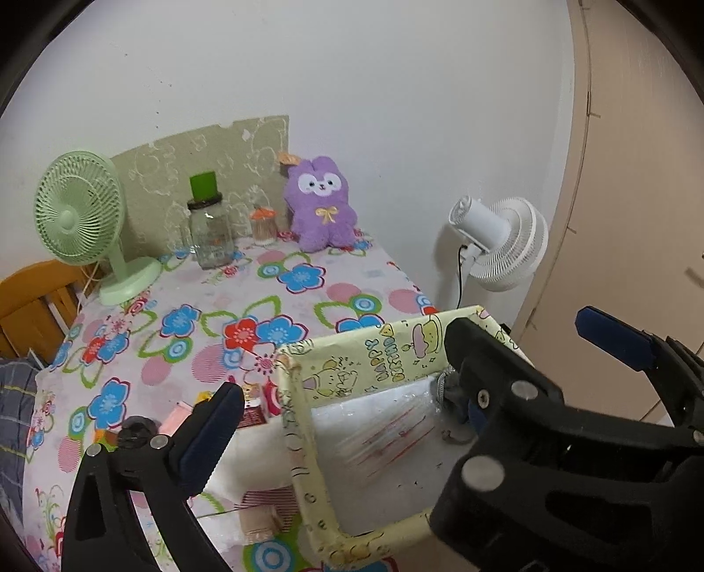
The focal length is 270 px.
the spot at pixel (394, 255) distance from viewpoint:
79.6 centimeters
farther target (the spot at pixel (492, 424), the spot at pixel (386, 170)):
the spot at pixel (386, 170)
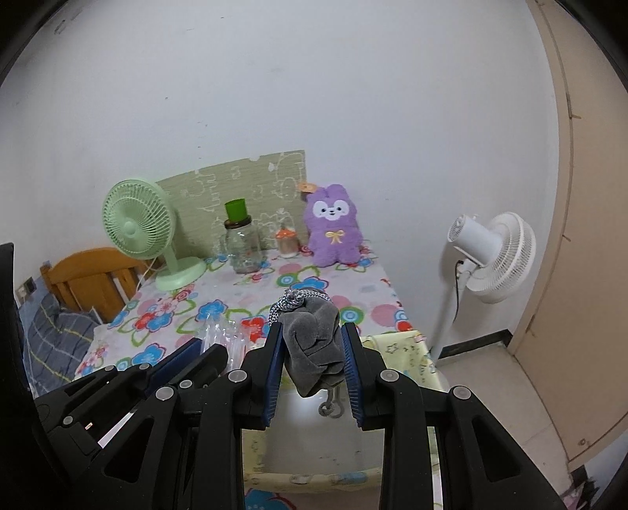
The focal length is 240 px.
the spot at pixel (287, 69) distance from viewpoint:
48.1 centimeters
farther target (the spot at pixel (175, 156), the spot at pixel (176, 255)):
the spot at pixel (176, 255)
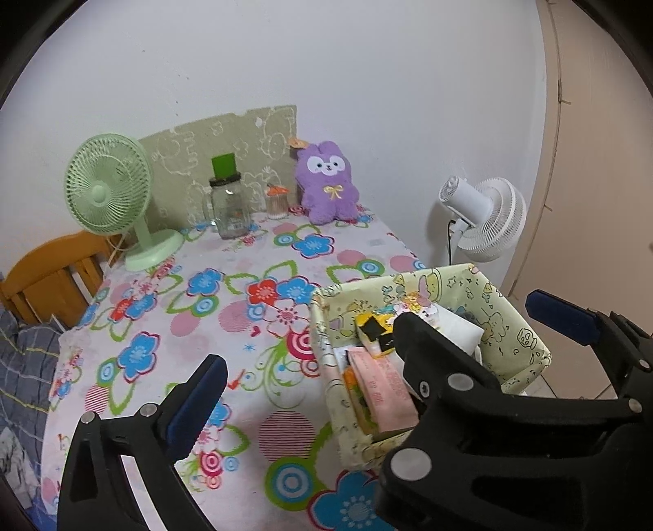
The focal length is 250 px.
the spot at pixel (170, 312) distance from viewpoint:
35.2 centimeters
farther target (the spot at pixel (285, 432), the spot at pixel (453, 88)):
the spot at pixel (453, 88)
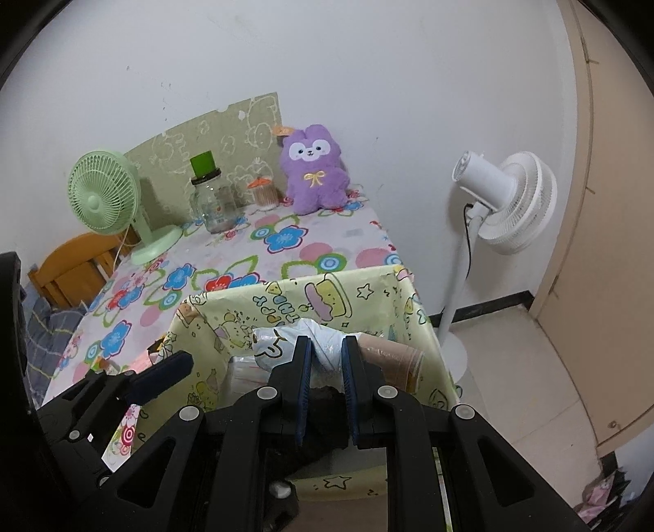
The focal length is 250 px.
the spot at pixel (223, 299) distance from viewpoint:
20.0 centimeters
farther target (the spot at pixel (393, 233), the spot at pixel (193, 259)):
the spot at pixel (393, 233)
